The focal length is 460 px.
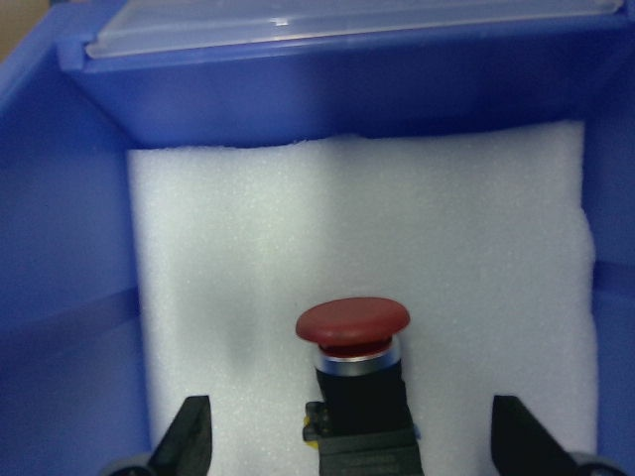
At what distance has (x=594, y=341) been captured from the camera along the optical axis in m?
0.171

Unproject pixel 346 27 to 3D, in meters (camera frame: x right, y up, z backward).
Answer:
(0.008, 0.063, -0.137)

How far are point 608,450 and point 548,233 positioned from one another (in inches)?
3.22

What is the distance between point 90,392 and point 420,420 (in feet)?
0.386

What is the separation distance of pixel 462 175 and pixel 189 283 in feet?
0.365

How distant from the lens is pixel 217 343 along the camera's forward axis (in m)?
0.178

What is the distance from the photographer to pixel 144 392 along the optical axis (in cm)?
17.9

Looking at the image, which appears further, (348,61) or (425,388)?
(425,388)

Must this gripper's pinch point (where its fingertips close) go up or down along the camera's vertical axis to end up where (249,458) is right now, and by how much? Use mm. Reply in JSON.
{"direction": "down", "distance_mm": 29}

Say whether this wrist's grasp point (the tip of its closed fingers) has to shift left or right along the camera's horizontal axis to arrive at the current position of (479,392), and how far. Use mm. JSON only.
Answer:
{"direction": "right", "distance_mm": 48}

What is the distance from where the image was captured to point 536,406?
17.4 centimetres

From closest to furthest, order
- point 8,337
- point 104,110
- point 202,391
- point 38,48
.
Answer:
point 8,337
point 38,48
point 104,110
point 202,391

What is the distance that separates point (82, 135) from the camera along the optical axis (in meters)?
0.149

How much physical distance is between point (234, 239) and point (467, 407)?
110 millimetres

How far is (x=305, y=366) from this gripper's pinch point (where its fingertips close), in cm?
2.7

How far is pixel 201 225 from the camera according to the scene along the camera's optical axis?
0.176 meters

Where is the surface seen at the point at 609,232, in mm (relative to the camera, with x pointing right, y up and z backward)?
(100, 3, -158)

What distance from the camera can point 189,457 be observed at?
0.121 m

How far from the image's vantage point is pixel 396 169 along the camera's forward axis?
17.2 cm

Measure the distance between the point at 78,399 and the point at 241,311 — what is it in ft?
0.200

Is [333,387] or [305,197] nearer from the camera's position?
[333,387]

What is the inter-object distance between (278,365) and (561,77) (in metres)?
0.142

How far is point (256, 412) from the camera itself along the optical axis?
0.589 ft

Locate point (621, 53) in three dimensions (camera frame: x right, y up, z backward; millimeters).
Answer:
(91, 57, -139)

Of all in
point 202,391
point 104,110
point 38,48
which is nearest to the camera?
point 38,48

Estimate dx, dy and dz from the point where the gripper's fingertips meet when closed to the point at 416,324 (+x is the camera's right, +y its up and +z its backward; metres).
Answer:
(0.024, 0.025, -0.015)

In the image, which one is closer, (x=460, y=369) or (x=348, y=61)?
(x=348, y=61)
